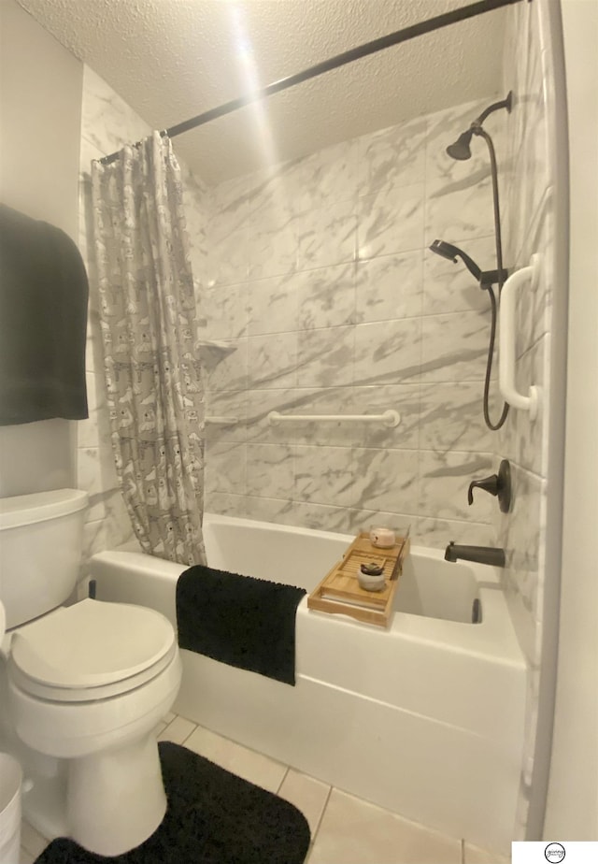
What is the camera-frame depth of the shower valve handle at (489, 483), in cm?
117.2
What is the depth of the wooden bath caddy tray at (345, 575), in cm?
102.4
